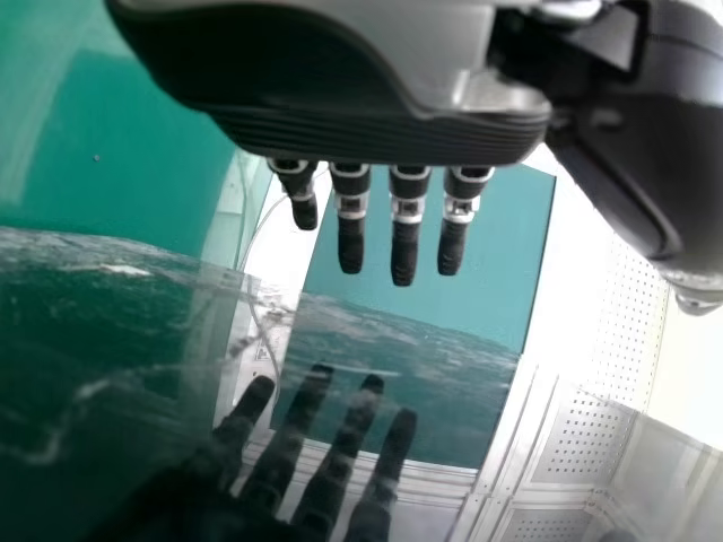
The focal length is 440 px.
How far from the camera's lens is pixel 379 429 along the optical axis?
89 mm

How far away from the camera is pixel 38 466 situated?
1.55 inches

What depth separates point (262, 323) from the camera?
0.163 meters

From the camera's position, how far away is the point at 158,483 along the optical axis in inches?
1.85

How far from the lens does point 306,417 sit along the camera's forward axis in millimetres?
85

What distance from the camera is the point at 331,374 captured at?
0.398 ft

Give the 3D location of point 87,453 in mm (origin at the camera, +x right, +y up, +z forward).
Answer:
(-36, -25, 47)

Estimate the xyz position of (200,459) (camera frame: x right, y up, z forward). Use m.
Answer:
(-0.024, -0.028, 0.057)

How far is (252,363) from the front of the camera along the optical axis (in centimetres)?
11.1

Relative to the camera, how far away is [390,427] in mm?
92

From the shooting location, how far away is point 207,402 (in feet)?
0.252
